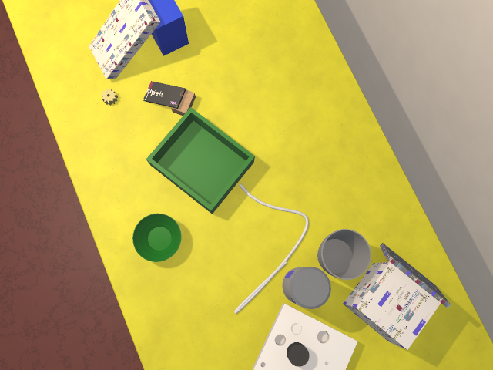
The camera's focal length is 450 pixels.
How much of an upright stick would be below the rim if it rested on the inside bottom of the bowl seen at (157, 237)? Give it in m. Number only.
0.029
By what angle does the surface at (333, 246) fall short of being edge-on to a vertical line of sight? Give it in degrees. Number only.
90
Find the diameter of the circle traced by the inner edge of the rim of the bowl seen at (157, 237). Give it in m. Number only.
0.085
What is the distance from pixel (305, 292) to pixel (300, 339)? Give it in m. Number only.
0.129
